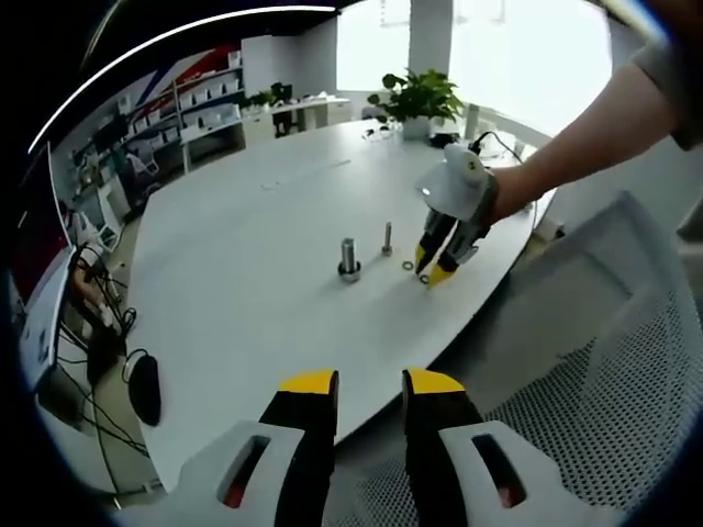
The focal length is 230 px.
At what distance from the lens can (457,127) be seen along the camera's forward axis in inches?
42.42

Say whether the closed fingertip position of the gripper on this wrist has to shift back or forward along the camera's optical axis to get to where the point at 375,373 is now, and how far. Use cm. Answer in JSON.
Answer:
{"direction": "forward", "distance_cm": 13.6}

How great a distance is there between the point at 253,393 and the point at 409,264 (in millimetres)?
309

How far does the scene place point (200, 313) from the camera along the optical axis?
1.009ft

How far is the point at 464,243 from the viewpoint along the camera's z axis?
0.927ft

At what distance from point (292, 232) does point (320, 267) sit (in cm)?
12.2

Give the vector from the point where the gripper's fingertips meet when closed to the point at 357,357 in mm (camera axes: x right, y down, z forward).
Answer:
(-9, 61, 151)

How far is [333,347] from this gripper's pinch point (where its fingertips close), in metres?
0.173

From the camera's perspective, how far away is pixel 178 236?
0.455m

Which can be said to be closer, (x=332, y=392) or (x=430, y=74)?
(x=332, y=392)

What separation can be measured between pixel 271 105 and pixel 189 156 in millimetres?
2294

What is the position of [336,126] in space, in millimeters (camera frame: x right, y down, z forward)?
(-179, -827, 1181)

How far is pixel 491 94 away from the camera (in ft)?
5.627

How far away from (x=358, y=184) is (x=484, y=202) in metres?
0.416

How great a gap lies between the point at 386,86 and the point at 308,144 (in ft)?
1.440

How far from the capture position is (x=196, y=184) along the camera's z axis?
2.257ft

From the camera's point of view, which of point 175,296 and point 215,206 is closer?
point 175,296

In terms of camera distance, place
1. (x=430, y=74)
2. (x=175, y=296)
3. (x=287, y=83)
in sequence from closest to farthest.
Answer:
(x=175, y=296) < (x=430, y=74) < (x=287, y=83)

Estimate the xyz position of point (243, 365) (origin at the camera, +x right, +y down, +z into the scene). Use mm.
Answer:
(-164, 129, 257)

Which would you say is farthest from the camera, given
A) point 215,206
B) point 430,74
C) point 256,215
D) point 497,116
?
point 497,116

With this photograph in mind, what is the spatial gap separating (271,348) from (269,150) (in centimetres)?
92.2

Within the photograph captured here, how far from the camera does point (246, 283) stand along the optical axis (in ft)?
1.160

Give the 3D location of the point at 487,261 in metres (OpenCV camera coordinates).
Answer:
(0.224, -0.011, 0.394)

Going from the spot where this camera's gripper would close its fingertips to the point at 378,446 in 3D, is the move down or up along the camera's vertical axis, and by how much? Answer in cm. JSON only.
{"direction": "down", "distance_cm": 14.5}

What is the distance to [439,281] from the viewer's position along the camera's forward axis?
334mm

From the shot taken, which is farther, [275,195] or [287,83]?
[287,83]

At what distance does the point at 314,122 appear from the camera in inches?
120.18
